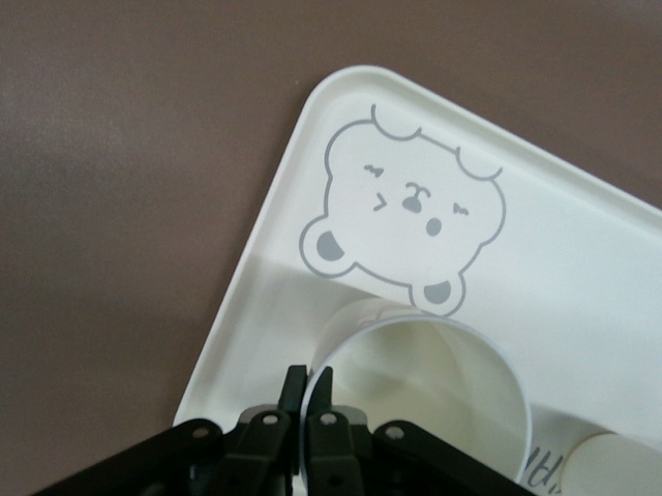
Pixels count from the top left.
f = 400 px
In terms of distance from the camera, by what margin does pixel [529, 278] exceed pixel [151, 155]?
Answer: 1.2in
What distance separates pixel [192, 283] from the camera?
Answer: 7.7in
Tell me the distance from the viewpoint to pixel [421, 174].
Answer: 8.1in
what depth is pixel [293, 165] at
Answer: 7.7in
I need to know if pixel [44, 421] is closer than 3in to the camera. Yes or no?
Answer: no
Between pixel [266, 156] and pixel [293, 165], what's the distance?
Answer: 0.6in
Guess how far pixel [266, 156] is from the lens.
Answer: 7.8in
